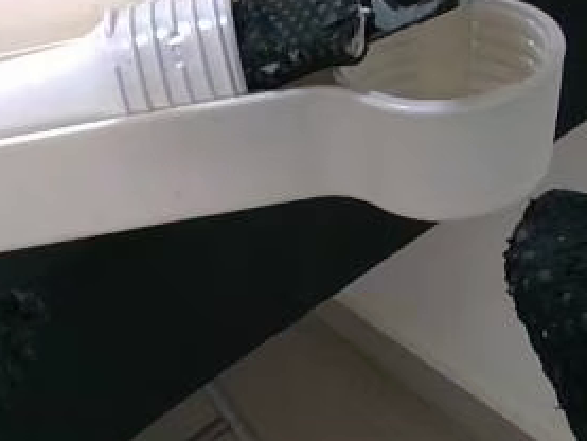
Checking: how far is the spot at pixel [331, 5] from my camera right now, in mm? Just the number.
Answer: 191
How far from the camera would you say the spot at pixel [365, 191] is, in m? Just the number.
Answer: 0.202
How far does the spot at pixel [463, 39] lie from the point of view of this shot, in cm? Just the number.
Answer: 21.2
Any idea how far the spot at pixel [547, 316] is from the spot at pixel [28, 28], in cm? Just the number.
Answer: 24.1
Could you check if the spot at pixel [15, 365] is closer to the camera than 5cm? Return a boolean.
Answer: False
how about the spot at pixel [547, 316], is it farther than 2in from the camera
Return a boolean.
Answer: True
